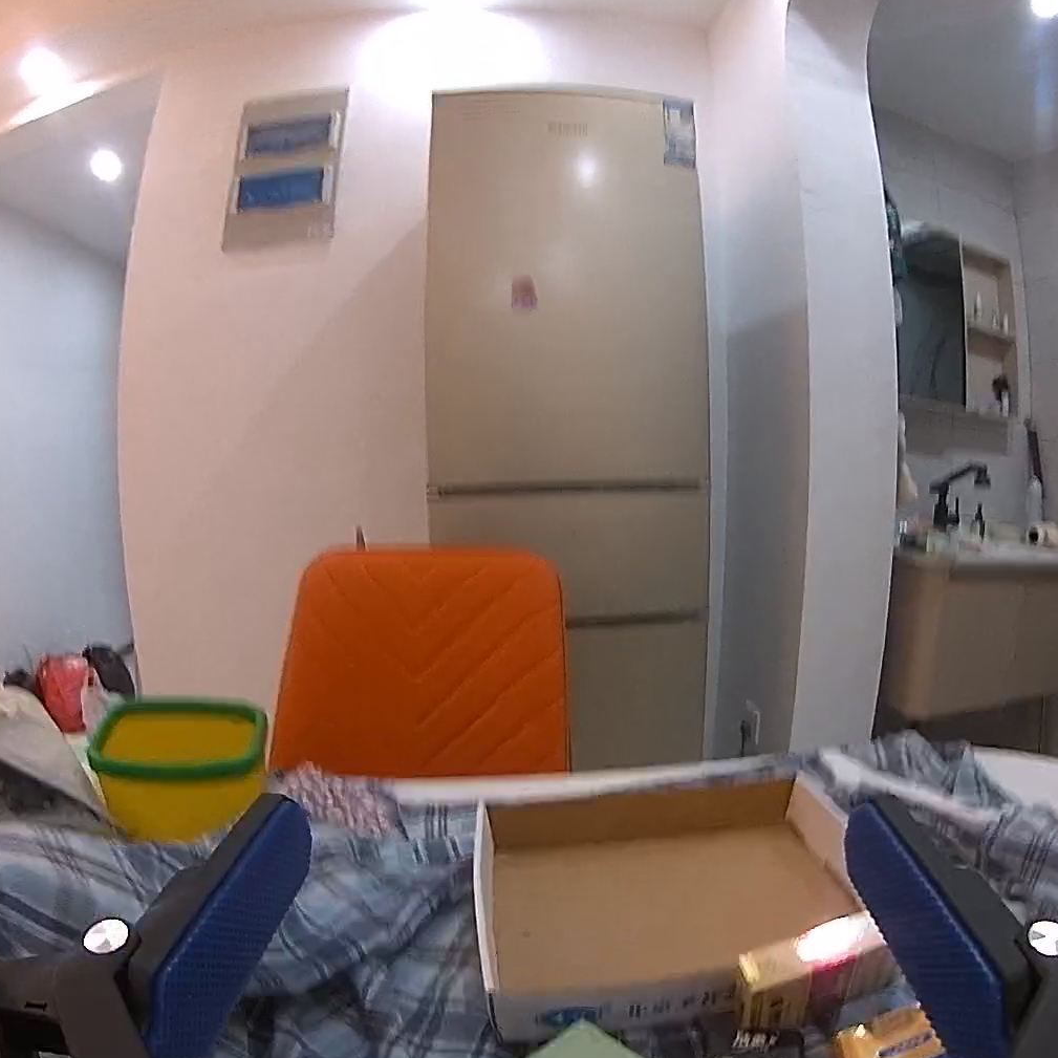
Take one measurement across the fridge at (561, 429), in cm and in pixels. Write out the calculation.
Actual span ≈ 51.1 cm
Opposite edges: (427, 431), (708, 427)
Span in the image = √((708 - 427)² + (431 - 427)²) = 281 px
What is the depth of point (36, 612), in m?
2.265
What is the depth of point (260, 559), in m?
1.552
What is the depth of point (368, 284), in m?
1.441
